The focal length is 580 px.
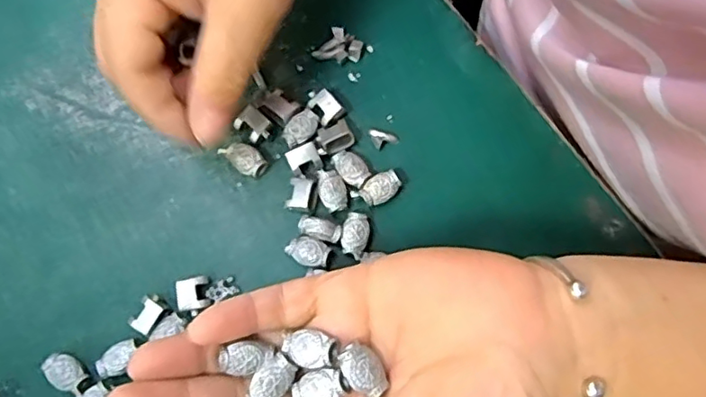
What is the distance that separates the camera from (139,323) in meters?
0.261

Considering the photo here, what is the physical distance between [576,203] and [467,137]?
6.0 cm

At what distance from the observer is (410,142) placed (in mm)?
279

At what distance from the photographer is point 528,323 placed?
7.01 inches

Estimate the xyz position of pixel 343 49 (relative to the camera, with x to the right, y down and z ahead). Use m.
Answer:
(-0.004, -0.074, 0.286)

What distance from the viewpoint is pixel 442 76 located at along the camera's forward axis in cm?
28.4

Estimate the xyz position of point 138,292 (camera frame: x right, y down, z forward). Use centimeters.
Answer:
(-9.7, 4.2, 27.2)

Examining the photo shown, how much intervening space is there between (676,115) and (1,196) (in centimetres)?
29.5

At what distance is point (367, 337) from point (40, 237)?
0.172 m

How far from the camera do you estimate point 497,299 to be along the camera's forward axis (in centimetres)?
18.2

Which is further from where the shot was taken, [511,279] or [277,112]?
[277,112]

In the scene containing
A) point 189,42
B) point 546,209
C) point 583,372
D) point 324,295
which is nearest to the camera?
point 583,372

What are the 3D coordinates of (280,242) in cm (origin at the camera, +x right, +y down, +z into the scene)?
(-3.3, 2.0, 27.2)

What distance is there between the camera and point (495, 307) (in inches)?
7.12

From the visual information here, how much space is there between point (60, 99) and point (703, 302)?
294 millimetres

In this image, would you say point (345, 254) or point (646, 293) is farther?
point (345, 254)

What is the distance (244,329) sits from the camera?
8.07 inches

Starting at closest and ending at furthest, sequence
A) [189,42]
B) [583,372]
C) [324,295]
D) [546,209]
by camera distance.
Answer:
[583,372]
[324,295]
[189,42]
[546,209]

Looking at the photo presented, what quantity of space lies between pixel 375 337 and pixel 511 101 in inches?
5.55

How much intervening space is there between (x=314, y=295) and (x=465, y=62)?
143 millimetres

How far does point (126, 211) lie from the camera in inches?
11.07

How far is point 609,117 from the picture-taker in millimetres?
238
